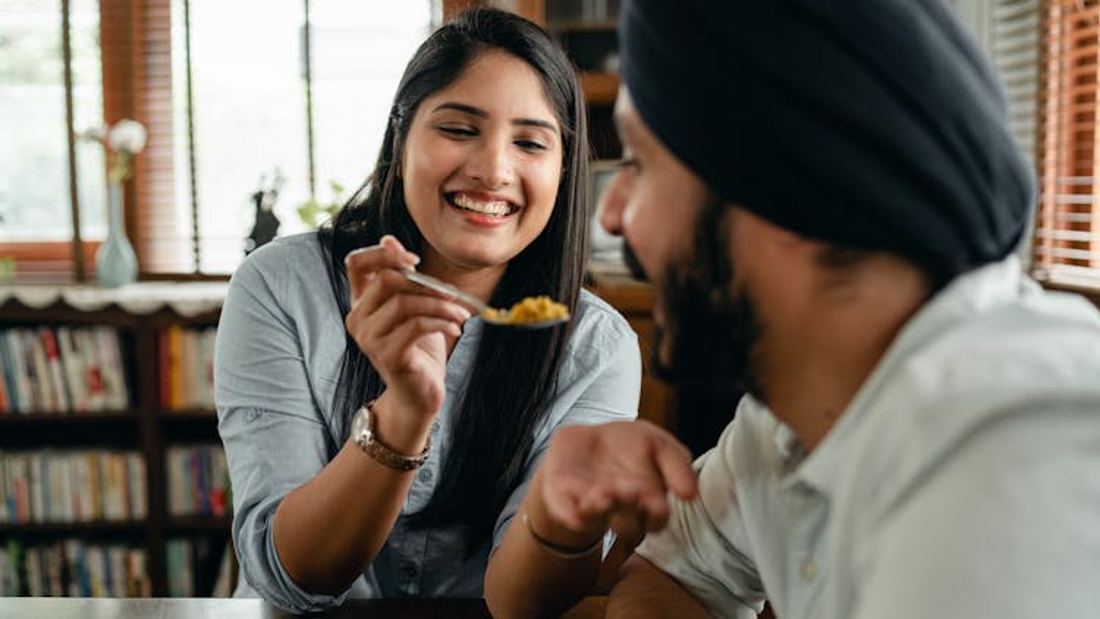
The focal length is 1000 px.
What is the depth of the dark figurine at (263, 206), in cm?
340.8
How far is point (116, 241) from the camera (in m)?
3.408
